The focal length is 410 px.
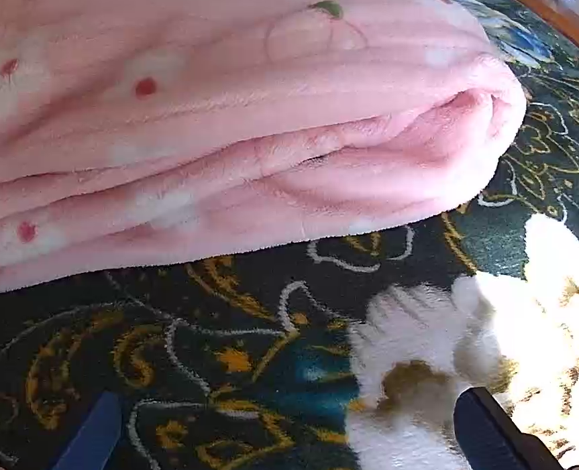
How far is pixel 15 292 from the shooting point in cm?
16.5

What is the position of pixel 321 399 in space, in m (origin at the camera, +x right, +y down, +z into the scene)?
(0.012, 0.063, 0.151)

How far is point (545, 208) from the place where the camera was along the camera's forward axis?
0.719 feet

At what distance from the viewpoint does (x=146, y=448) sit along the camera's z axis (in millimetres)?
134

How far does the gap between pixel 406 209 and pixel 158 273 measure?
0.393 ft

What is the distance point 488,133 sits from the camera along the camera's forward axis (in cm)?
19.2

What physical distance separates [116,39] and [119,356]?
0.411 feet

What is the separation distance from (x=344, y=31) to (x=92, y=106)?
101 millimetres

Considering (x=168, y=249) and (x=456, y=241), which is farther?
(x=456, y=241)

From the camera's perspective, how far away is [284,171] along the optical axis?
0.588ft

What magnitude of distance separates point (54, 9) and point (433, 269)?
24.8cm

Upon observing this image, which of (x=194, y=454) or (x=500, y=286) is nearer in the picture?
(x=194, y=454)

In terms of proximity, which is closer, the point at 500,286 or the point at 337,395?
the point at 337,395

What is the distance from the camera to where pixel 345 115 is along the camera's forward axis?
0.505 ft

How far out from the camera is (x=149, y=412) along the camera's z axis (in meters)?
0.14

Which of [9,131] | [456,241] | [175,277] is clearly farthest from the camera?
[456,241]

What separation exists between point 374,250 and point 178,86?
11.5cm

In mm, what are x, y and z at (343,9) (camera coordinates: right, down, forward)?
(23, -95, 153)

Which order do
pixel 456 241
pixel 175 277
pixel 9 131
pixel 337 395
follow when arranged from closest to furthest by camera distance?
pixel 9 131 → pixel 337 395 → pixel 175 277 → pixel 456 241

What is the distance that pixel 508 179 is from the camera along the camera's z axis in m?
0.23

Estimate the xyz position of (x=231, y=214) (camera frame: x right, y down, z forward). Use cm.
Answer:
(-2.5, -0.9, 17.4)

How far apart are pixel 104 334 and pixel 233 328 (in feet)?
0.18

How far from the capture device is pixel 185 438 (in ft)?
0.45
